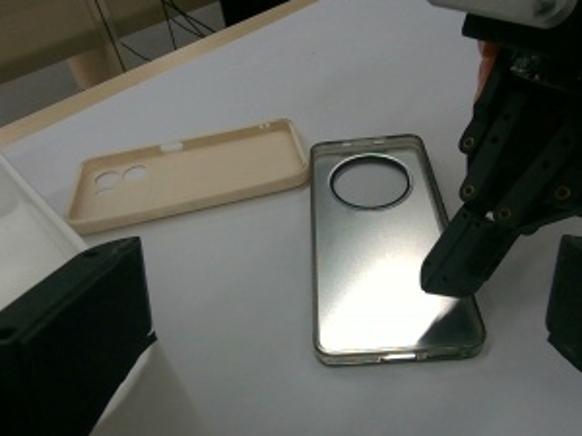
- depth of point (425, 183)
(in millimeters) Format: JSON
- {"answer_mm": 281}
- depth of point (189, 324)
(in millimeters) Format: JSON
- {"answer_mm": 220}
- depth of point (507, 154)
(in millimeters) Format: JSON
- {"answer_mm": 168}
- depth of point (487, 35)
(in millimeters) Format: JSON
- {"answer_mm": 136}
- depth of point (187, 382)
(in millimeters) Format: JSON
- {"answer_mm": 196}
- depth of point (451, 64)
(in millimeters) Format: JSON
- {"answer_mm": 405}
